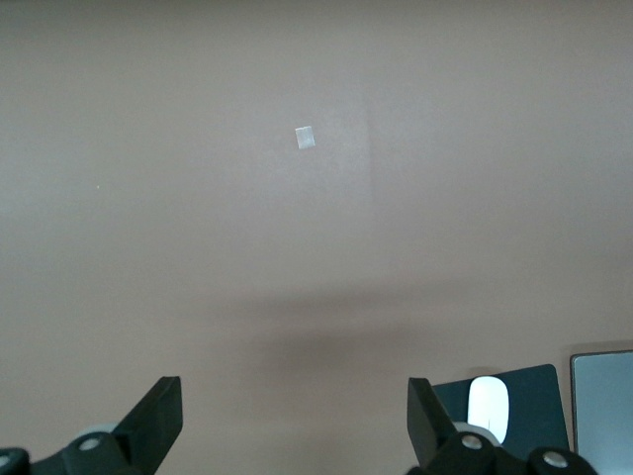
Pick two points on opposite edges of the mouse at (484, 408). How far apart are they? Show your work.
Real span ≈ 6.0 cm
Endpoints: (468, 408), (509, 410)
Span in pixels = √((509 − 468)² + (410 − 408)²) = 41 px
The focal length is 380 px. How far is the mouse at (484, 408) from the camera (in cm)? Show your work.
Depth = focal length × real span / span in pixels = 380 × 6.0 / 41 = 55.6 cm
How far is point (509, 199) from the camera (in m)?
0.554
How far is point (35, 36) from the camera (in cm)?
56.3
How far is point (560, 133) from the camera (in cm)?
54.1
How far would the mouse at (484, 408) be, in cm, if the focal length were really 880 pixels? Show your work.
Depth = focal length × real span / span in pixels = 880 × 6.0 / 41 = 128.8 cm
